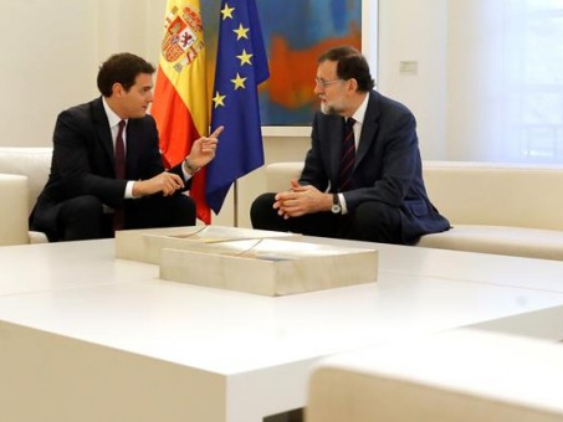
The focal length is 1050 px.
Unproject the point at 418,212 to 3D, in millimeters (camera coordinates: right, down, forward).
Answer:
(547, 7, 4188)

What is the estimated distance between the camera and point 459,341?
68 cm

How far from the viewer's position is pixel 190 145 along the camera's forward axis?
5.53 metres

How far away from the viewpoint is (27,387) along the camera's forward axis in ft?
5.23

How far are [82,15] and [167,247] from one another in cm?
555

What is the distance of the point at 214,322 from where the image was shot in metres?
1.69

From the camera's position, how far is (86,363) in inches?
58.2

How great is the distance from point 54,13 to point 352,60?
3.72 m

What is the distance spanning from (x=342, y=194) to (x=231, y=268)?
2.08 meters

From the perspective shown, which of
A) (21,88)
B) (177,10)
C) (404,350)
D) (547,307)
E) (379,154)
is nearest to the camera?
(404,350)

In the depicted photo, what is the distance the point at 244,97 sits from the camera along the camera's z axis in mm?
5327

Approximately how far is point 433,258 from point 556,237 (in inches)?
57.2

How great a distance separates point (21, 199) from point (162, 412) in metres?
2.98

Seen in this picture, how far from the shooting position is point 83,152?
14.2ft

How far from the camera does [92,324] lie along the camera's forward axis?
164cm

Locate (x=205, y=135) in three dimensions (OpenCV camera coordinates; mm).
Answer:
(-404, -401, 5575)

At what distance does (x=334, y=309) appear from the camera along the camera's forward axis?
1.84 m

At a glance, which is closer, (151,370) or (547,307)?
(151,370)

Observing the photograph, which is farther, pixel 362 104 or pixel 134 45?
pixel 134 45

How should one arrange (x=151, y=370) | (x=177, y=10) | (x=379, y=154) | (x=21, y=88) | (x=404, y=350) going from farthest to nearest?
(x=21, y=88), (x=177, y=10), (x=379, y=154), (x=151, y=370), (x=404, y=350)

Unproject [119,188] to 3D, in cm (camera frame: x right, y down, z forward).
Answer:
(-65, -9, 420)

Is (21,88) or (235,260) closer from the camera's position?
(235,260)

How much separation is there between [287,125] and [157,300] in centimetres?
484
